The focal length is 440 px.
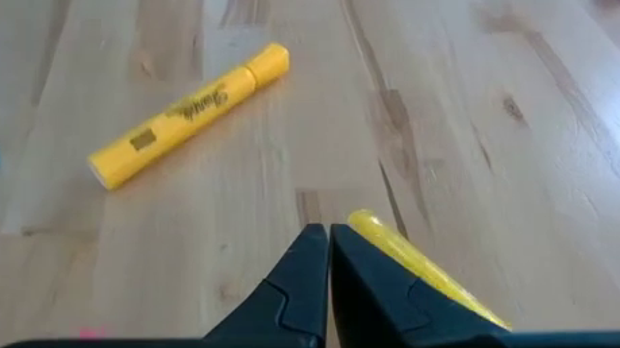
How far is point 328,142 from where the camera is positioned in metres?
0.228

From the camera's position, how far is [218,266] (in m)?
0.185

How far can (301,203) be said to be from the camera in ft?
0.673

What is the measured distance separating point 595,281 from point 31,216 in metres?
0.248

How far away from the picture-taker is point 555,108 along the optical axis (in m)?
0.252

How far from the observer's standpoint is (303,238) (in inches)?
3.79

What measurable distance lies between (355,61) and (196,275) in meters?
0.157

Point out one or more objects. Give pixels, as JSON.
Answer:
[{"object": "yellow marker", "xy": [423, 270]}]

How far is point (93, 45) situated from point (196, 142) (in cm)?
10.4

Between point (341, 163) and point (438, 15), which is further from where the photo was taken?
point (438, 15)

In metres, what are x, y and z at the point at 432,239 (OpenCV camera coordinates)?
(0.055, 0.029, 0.199)

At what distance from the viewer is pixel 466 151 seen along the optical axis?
230 millimetres

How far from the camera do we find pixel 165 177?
8.22 inches

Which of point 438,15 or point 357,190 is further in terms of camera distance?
point 438,15

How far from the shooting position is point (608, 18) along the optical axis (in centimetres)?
30.8

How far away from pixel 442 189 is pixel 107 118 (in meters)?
0.175

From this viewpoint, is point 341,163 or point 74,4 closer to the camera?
point 341,163

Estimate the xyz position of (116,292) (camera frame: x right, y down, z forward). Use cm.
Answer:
(-7.8, 4.8, 17.5)
